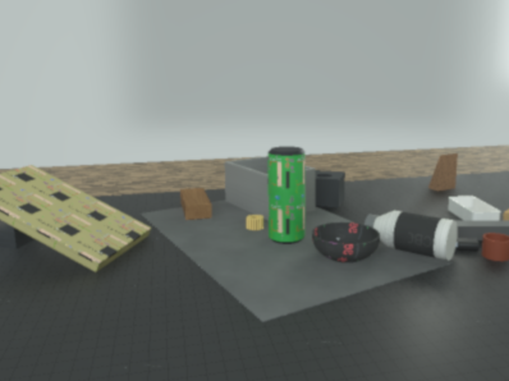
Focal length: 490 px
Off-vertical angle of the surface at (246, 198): 0°
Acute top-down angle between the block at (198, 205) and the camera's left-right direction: 78°
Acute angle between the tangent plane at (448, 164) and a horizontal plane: 90°
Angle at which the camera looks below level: 15°
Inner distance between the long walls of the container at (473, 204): 4.2 centimeters
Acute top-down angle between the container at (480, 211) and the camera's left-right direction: 88°
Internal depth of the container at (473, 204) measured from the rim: 2.0 centimeters
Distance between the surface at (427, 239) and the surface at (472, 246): 8.5 centimeters
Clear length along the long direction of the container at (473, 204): 9.1 centimeters
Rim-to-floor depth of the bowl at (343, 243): 2.6 centimeters
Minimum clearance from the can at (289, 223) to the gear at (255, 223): 2.9 centimeters
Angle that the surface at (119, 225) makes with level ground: 24°
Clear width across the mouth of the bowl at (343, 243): 8.4 centimeters
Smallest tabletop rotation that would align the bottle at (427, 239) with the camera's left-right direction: 37°
